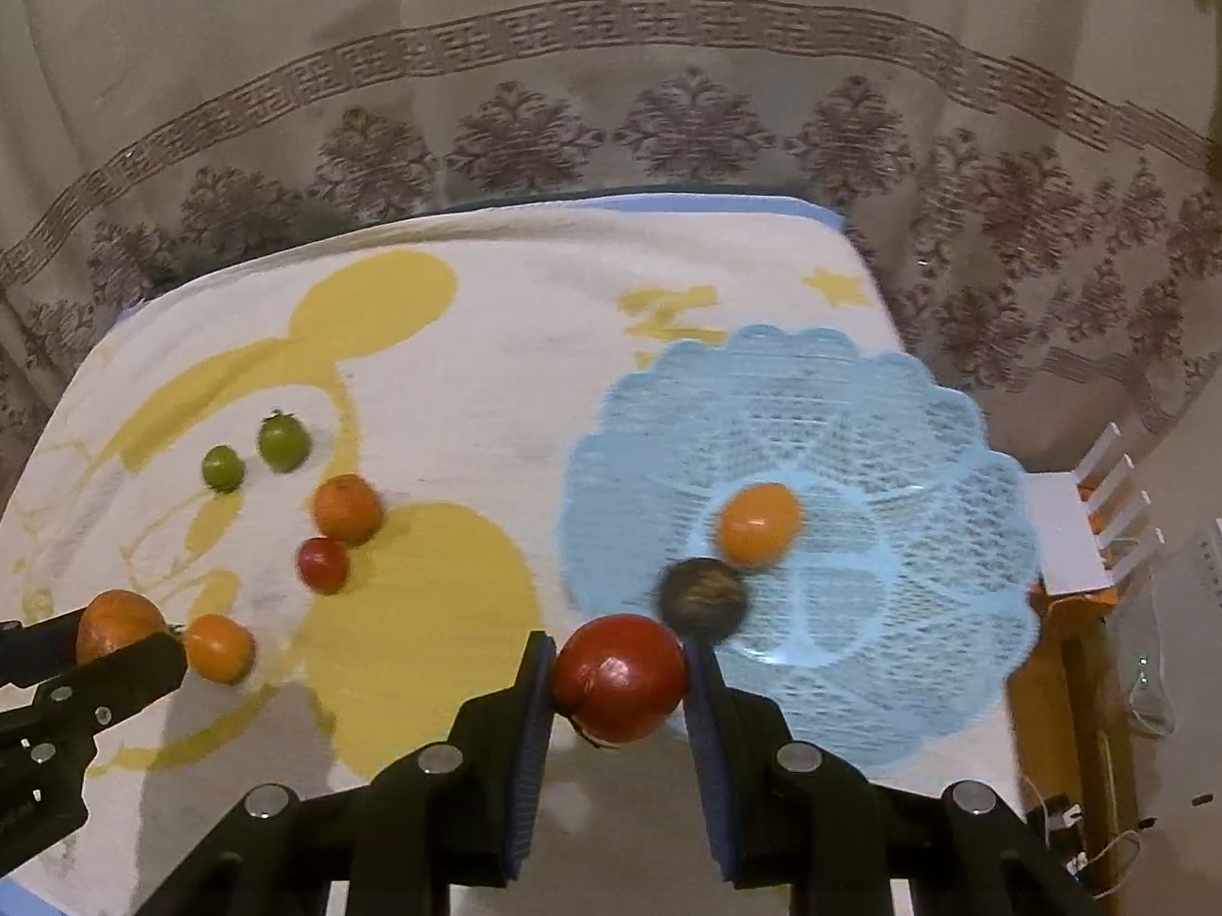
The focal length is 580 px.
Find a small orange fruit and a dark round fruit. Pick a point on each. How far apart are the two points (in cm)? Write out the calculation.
Small orange fruit: pixel (760, 523), depth ≈ 25.0 cm
Dark round fruit: pixel (701, 590), depth ≈ 24.0 cm
Gap in the image plane ≈ 3.9 cm
Depth gap = 25.0 − 24.0 = 1.0 cm
Total distance = √(gap in the image plane² + depth gap²) = √(3.9² + 1.0²) = 4.0 cm
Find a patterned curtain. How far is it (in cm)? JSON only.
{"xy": [620, 124], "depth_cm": 44.8}
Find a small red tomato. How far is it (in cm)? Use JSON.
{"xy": [322, 562], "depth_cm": 27.8}
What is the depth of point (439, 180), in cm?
48.6
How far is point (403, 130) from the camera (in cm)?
43.8
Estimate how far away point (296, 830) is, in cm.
6.1
